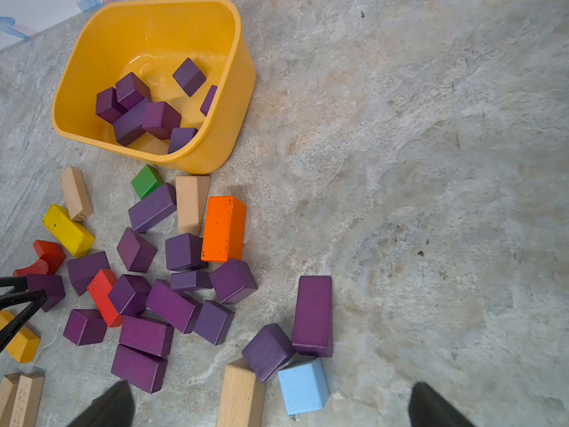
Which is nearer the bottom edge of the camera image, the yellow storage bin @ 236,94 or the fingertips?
The fingertips are closer to the bottom edge than the yellow storage bin @ 236,94.
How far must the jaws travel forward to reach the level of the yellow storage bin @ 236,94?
10.5 inches along the approach axis.
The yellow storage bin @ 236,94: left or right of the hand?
Looks like left.
